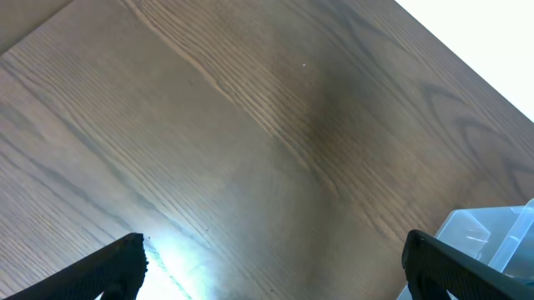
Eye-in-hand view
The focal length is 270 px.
L/R offset to the container at (492, 237) from the tips? Measure in cm. A rough figure will do. Digits only. Positive means right.
=> +29
Estimate how much forward motion is left before the fingertips draw even with the container at (492, 237). Measure in cm. A rough figure will do. Digits only.
=> 19
